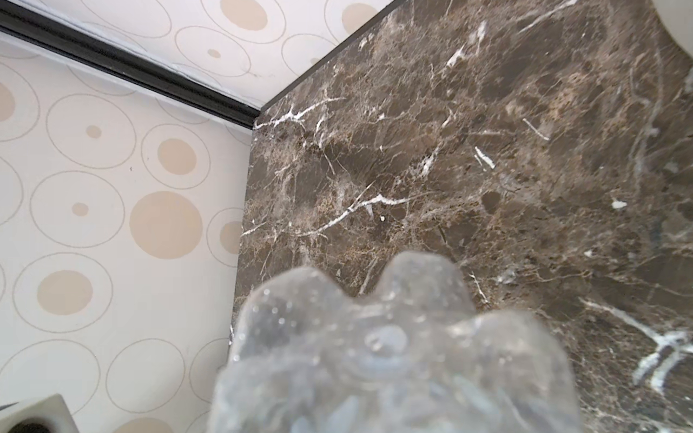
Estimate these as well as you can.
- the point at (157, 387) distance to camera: 59.6cm
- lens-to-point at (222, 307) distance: 67.5cm
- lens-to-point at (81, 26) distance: 58.6cm
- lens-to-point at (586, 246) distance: 20.4cm
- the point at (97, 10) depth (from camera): 55.5cm
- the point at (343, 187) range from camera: 42.5cm
